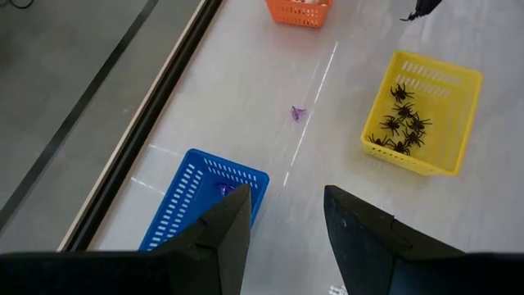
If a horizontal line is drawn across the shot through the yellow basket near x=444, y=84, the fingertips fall below it.
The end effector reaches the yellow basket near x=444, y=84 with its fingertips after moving 24.0 cm right, 1.6 cm up and 27.8 cm forward.
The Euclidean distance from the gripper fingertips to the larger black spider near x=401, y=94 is 35.8 cm.
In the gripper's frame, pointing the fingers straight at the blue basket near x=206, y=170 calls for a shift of 9.3 cm left and 10.0 cm down.
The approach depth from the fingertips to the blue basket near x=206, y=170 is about 24.5 cm.
